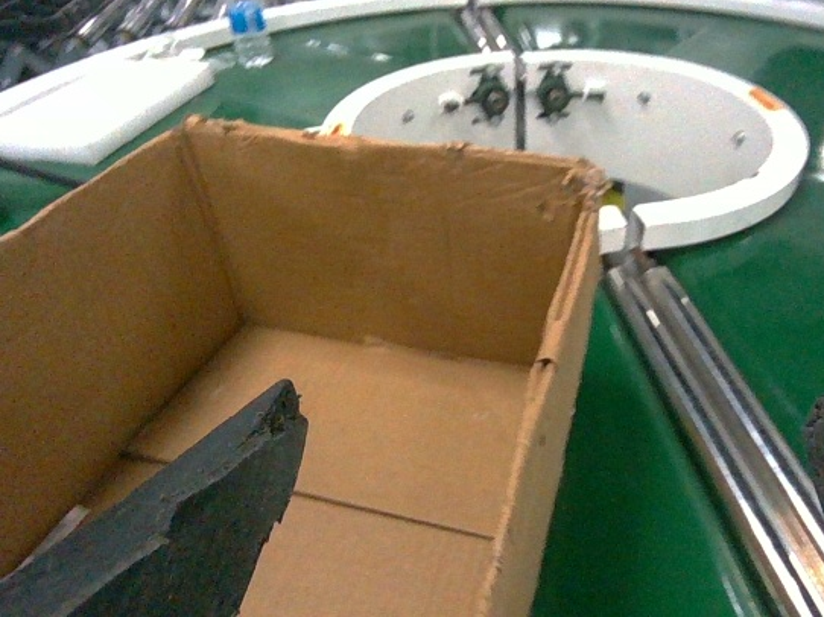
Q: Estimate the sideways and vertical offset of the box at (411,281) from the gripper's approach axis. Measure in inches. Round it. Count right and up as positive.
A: (-3, -7)
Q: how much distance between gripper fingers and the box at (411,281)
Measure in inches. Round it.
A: 15
